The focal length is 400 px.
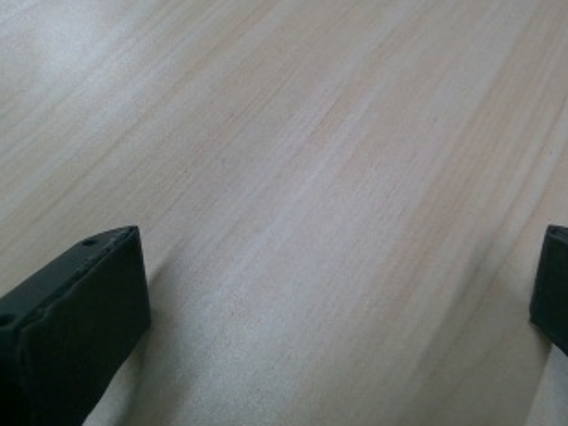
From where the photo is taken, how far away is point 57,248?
108 millimetres

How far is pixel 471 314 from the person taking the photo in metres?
0.096

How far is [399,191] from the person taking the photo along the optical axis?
11.2cm

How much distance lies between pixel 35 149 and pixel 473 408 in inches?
5.45

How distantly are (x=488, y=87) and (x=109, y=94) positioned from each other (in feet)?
0.409

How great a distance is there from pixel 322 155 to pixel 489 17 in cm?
8.9

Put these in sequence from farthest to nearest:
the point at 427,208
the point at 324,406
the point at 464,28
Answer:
the point at 464,28, the point at 427,208, the point at 324,406

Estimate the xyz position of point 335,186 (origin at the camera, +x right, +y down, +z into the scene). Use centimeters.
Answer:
(1.5, -0.8, 11.4)

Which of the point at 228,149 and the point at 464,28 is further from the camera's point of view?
the point at 464,28

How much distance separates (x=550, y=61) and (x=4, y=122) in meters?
0.182

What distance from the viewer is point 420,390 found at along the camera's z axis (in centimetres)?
8.9

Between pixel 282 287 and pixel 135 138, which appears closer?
pixel 282 287

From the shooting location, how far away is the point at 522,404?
0.285 feet

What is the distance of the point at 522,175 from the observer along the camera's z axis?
113 mm

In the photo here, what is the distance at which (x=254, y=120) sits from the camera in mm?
125

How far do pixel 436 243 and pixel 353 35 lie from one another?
8.1 cm

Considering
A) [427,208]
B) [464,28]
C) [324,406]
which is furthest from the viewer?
[464,28]

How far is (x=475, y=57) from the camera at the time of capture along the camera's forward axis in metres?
0.135

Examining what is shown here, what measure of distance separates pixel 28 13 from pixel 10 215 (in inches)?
3.36

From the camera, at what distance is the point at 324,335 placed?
96 millimetres

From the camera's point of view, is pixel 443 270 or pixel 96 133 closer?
pixel 443 270

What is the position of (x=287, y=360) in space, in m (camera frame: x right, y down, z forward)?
(0.001, 0.035, 0.093)

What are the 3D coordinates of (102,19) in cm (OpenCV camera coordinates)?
(-6.7, -7.1, 14.8)
